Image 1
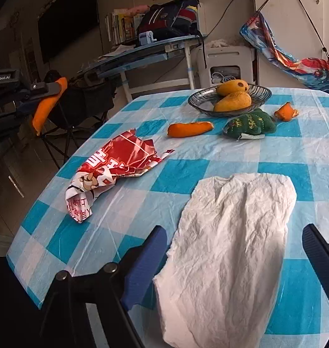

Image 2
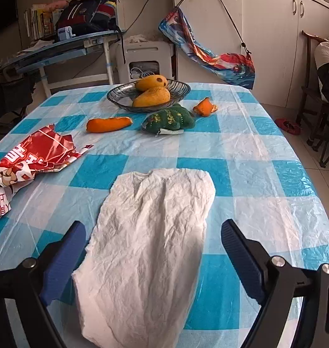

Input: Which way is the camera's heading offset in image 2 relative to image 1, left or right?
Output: right
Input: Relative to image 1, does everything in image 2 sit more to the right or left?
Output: left
